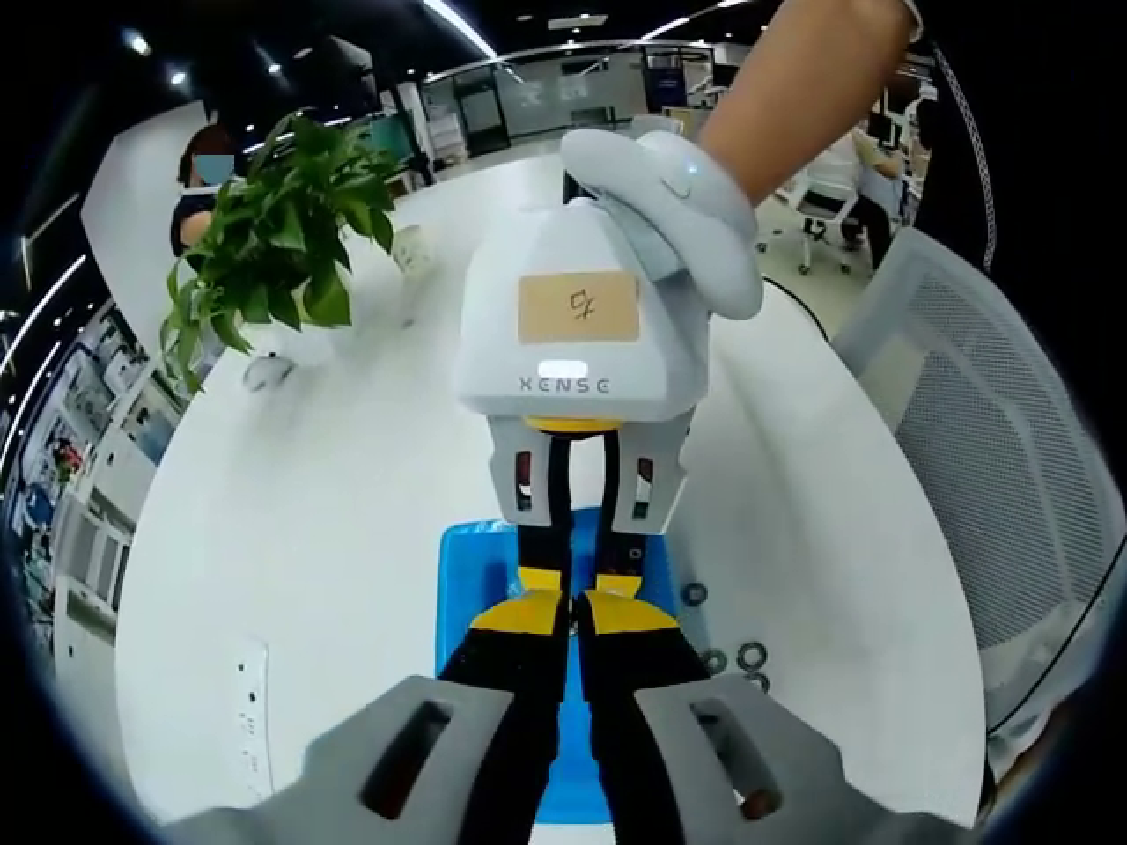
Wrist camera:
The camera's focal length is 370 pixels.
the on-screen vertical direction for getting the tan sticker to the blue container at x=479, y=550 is down
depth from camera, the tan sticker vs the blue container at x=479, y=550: closer
